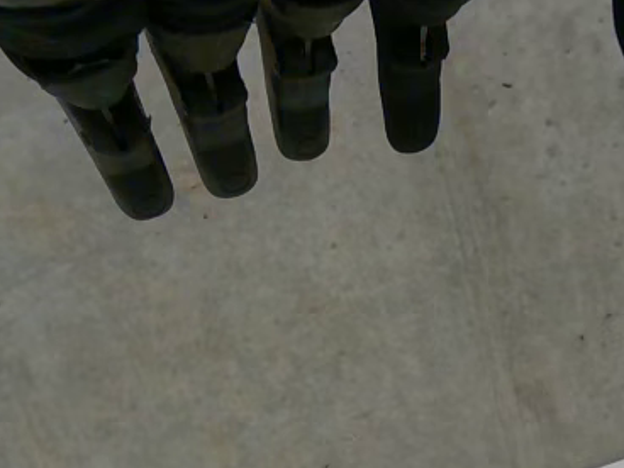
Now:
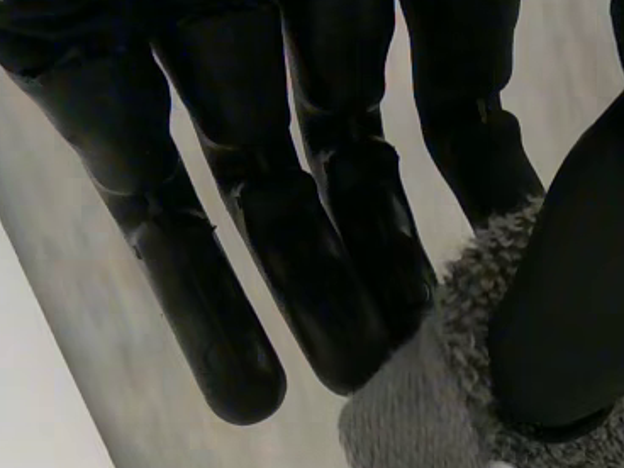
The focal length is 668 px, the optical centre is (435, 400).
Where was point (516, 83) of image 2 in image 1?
hidden
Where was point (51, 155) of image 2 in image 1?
out of view
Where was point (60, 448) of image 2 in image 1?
out of view
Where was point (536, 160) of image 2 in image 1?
hidden
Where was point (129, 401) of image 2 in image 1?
out of view
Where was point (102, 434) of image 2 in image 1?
out of view
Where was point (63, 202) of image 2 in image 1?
out of view
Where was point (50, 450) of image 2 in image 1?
out of view
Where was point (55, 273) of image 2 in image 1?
out of view
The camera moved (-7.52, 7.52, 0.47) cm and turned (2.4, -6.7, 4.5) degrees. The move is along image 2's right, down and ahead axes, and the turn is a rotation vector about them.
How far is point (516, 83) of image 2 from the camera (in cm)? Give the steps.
Same point in image 1: hidden, so can't triangulate
Estimated depth ≈ 66.1 cm
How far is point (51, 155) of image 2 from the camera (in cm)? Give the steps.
Same point in image 1: out of view, so can't triangulate
Estimated depth ≈ 61.8 cm
